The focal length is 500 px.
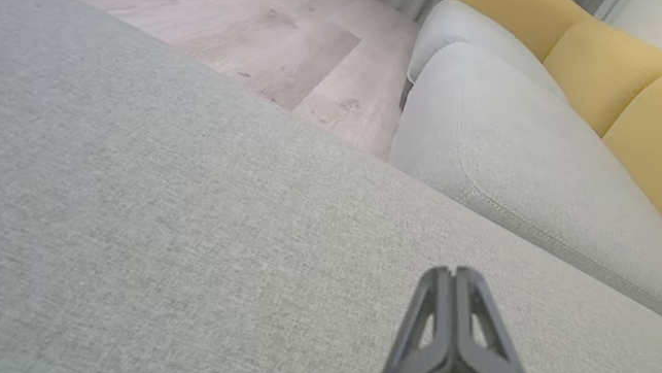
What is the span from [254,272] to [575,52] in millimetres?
2342

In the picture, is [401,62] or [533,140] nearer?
[533,140]

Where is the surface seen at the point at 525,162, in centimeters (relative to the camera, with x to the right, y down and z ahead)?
(27.6, -3.8, 69.1)

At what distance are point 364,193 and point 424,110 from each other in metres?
0.696

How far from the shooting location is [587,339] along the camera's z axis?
30.7 cm

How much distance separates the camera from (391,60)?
7.575 feet

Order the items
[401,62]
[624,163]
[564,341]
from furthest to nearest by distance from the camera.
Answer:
[401,62] → [624,163] → [564,341]

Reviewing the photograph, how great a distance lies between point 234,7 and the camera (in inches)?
71.04

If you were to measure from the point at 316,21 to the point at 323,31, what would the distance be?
0.347 feet

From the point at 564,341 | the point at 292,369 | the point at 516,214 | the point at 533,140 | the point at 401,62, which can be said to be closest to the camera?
the point at 292,369

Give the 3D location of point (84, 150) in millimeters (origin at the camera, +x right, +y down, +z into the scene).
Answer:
(-109, -15, 261)

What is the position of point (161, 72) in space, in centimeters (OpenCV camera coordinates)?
(-10.9, -7.4, 37.5)

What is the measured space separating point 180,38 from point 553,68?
5.583 feet

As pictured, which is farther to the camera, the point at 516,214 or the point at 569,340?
the point at 516,214

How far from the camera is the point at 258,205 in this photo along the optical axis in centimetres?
27.9

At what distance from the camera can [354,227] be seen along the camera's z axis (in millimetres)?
301

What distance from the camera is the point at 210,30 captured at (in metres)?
1.543

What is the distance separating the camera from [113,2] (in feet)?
4.549

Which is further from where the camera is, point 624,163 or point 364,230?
point 624,163

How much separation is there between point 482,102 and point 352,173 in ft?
1.999

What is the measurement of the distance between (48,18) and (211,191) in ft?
0.616

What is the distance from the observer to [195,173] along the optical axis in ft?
0.921

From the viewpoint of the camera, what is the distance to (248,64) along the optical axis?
57.96 inches
